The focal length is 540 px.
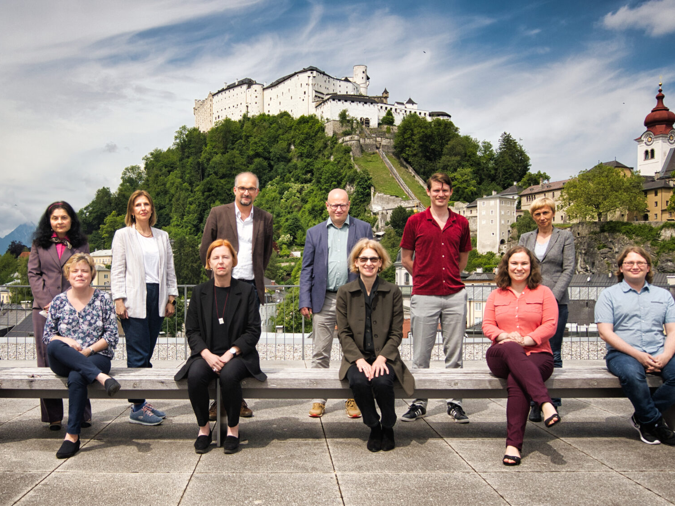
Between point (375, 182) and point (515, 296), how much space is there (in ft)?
247

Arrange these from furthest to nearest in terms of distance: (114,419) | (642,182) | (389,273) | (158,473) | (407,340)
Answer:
(642,182)
(389,273)
(407,340)
(114,419)
(158,473)

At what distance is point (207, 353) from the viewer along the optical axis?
346 cm

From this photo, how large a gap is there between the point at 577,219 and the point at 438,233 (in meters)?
68.2

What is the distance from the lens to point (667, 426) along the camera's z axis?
3.80 metres

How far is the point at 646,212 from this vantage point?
6475 centimetres

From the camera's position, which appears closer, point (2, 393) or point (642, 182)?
point (2, 393)

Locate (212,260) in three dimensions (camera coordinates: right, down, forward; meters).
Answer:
(-0.85, 0.05, 3.65)

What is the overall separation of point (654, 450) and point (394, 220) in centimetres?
6778

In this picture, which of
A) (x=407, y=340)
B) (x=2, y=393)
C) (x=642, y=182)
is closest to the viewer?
(x=2, y=393)

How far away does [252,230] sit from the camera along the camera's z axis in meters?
4.51

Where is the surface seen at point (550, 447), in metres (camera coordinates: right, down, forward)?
(1.39, 1.27, 3.62)

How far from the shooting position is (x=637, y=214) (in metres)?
64.8

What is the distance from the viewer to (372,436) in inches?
138

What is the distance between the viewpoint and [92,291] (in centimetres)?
380

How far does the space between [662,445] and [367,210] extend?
2893 inches

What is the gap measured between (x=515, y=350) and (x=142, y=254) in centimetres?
284

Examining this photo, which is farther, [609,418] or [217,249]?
[609,418]

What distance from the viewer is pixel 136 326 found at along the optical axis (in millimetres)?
4171

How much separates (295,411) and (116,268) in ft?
6.10

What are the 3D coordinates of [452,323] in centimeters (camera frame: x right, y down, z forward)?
(92, 57, 440)

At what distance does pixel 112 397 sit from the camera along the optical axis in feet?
11.0

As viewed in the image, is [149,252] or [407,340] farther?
[407,340]
